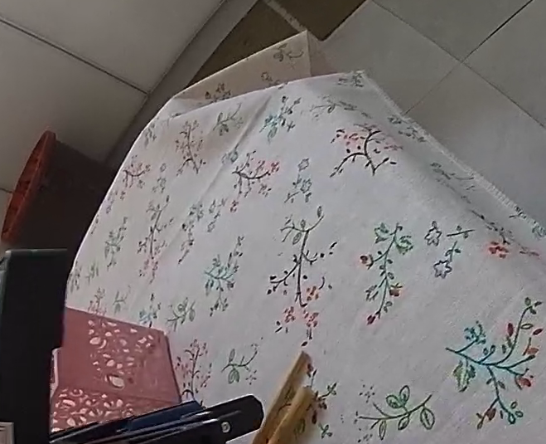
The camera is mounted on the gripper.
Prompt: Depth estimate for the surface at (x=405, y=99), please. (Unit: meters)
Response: About 0.691 m

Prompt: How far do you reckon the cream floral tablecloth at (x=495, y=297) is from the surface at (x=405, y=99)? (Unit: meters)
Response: About 0.534 m

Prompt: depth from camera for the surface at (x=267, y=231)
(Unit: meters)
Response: About 0.350 m

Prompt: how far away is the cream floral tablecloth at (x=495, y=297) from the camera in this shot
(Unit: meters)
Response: About 0.207 m

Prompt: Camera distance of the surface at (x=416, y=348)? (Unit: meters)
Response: About 0.228 m

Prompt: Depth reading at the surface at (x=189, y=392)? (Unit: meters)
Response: About 0.358 m

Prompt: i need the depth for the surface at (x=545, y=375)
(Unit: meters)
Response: About 0.176 m

